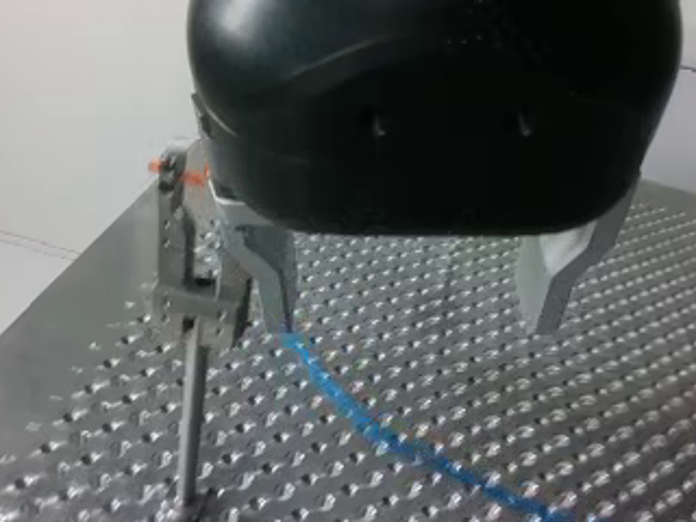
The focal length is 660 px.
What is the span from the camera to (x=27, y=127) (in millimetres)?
1371

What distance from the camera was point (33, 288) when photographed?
1.434 metres

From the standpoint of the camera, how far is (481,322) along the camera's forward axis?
0.450m

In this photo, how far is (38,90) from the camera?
1320mm

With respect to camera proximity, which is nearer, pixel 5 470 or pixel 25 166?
pixel 5 470

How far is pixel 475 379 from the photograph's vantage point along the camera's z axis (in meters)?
0.402

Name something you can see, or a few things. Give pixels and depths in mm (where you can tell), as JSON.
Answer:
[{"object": "clip", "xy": [188, 312], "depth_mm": 225}, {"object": "blue cable", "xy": [370, 425]}]

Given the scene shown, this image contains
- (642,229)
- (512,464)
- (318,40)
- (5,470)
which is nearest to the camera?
(318,40)

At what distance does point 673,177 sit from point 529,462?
37.29 inches

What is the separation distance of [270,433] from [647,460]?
0.699ft

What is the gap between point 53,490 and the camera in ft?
0.955

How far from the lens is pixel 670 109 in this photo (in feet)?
3.577

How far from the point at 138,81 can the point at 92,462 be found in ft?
3.557

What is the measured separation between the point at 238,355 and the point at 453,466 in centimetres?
13.5

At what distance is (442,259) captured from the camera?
508 mm

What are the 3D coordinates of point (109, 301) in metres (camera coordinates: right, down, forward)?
(-0.143, 0.024, 0.399)

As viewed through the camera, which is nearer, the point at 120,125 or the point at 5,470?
the point at 5,470

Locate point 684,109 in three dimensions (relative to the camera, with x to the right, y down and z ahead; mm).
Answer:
(551, -248, 1086)
